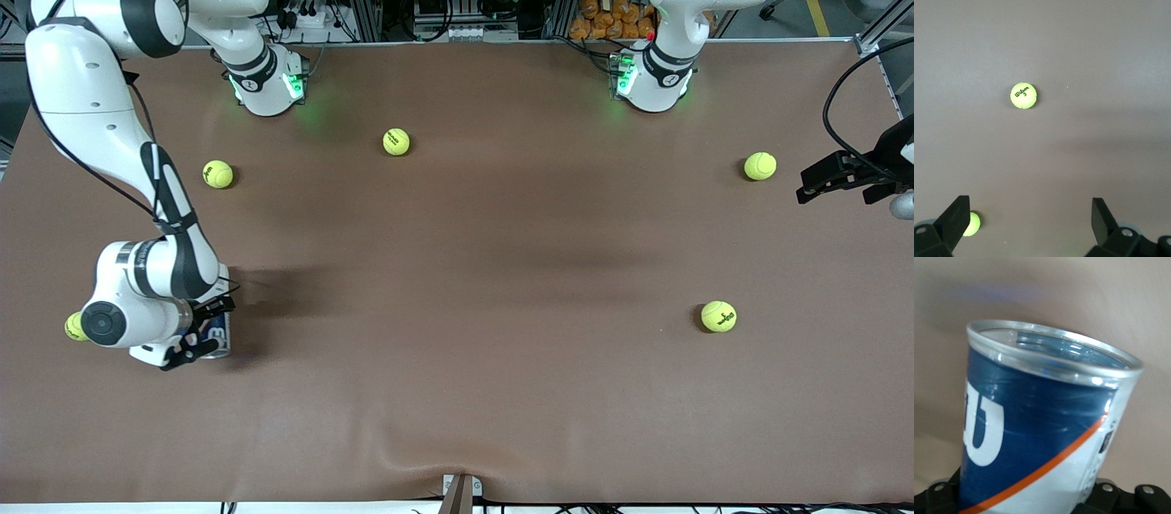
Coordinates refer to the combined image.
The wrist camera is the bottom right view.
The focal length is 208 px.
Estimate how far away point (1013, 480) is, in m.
0.083
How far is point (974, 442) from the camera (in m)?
0.090
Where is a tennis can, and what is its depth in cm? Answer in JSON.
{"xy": [1044, 428], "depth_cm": 8.3}
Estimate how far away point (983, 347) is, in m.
0.092
